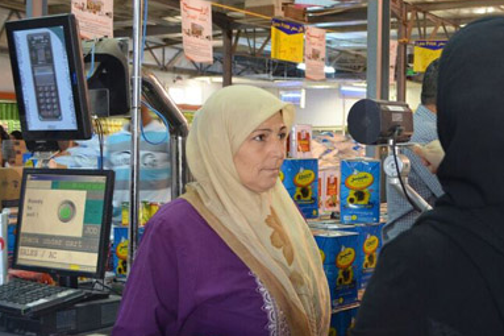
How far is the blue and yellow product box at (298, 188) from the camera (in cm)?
373.8
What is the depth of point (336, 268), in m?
3.242
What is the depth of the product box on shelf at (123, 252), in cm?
339.6
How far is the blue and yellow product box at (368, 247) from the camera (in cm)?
348.0
